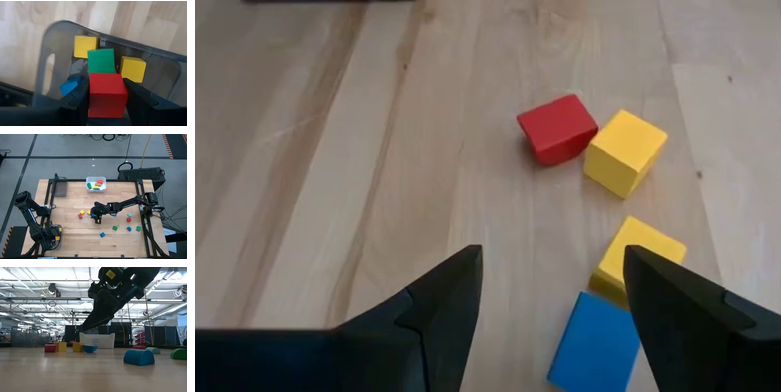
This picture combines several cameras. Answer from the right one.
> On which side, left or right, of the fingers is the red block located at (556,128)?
right
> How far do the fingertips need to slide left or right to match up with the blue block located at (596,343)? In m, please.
0.021 m to the right
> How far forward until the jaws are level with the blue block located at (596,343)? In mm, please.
17 mm
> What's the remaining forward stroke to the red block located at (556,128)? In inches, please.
4.0 in
